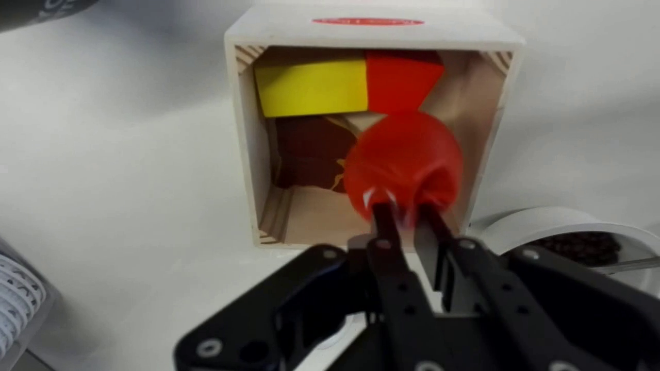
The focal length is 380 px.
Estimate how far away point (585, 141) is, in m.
0.257
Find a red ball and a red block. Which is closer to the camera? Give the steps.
Red ball: at (405, 149), depth ≈ 16.9 cm
Red block: at (402, 79), depth ≈ 20.0 cm
Comparison: 16.9 < 20.0
Answer: red ball
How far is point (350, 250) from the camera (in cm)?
13.3
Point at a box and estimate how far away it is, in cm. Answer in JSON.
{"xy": [289, 28], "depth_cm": 16.5}
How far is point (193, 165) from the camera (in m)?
0.275
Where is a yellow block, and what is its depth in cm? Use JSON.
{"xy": [314, 87], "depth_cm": 20.0}
